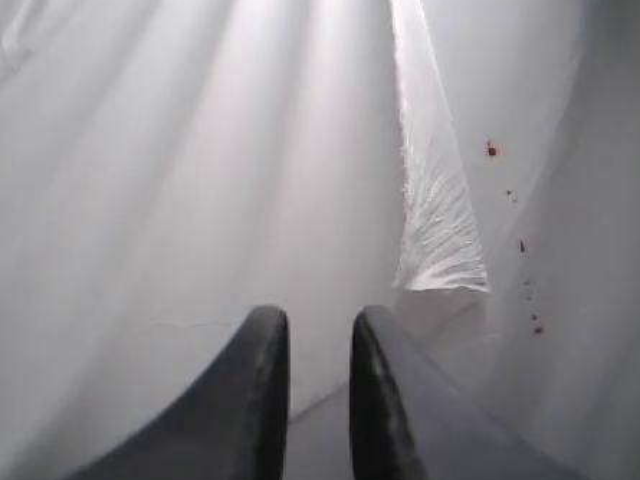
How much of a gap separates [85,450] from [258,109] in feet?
1.77

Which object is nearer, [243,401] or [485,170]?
[243,401]

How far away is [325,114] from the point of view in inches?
36.63

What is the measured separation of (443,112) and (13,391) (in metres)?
0.71

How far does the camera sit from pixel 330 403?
0.99m

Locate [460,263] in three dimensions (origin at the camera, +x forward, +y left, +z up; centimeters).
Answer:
(89.8, -17.7, -2.9)

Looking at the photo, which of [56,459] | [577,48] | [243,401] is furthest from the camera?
[56,459]

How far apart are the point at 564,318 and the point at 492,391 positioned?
0.448 feet

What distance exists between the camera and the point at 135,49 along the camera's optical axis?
0.93m

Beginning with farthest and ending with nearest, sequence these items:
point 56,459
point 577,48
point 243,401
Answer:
point 56,459 > point 577,48 > point 243,401

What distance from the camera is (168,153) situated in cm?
95.0

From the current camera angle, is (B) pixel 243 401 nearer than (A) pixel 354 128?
Yes

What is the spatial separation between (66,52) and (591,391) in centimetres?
82.6

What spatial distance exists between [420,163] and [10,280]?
1.923ft

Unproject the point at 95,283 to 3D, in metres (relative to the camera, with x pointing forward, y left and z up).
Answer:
(0.986, 0.311, -0.060)

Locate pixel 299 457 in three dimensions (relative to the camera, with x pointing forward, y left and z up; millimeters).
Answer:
(1008, 28, -301)

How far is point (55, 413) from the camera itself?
102.2cm

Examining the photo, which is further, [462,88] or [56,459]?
[56,459]

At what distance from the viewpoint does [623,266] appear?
0.93m

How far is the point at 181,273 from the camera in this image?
0.98 meters

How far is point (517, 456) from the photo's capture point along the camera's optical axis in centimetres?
7.6

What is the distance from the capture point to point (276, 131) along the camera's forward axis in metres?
0.94

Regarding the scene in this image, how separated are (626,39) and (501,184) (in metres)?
0.24
